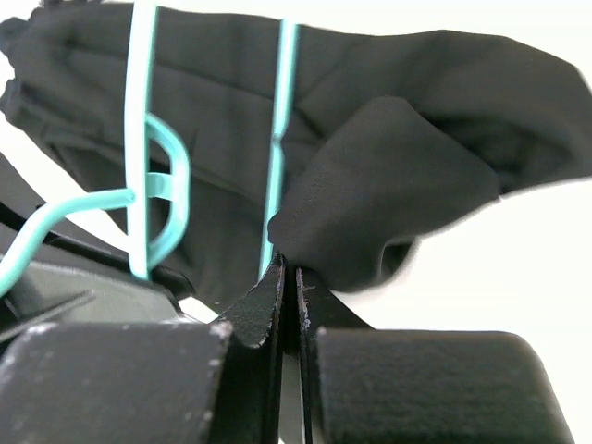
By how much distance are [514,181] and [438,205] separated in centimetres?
4.2

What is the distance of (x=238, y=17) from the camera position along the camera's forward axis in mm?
220

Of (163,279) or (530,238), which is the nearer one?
(163,279)

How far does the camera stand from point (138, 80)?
5.06 inches

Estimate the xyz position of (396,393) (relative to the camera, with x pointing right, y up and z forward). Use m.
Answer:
(0.008, -0.015, 0.031)

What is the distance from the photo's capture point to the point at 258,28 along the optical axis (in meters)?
0.22

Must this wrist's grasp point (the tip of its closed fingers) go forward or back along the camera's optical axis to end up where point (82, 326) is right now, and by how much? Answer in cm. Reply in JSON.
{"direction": "back", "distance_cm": 11.5}

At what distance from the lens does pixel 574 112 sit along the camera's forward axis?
0.482ft

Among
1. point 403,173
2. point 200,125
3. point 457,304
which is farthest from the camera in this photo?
point 200,125

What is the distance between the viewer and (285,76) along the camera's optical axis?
0.699 feet

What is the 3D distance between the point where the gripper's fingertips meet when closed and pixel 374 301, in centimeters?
10.4

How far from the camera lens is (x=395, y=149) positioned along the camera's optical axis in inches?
5.97

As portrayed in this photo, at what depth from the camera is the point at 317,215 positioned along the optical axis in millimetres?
137

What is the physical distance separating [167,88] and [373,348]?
0.25 m

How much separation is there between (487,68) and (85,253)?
7.71 inches

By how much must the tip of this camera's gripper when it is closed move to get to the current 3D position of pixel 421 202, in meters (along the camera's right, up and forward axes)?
(0.056, 0.026, 0.007)

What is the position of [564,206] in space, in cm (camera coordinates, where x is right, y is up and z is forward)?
(13.0, 0.7, 17.5)

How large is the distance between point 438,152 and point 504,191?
0.158 ft

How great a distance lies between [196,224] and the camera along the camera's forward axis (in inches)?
9.93

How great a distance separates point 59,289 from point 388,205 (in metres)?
0.14

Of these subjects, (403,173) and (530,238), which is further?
(530,238)

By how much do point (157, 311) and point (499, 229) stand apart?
17.3 cm

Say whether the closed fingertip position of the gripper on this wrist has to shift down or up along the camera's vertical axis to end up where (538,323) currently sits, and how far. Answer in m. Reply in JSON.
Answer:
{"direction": "down", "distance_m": 0.035}

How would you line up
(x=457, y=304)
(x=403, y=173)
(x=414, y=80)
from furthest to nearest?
(x=457, y=304)
(x=414, y=80)
(x=403, y=173)

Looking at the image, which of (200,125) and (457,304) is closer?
(457,304)

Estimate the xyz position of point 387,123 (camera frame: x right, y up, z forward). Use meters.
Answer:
(0.038, 0.042, 0.154)

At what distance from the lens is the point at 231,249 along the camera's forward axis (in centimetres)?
25.3
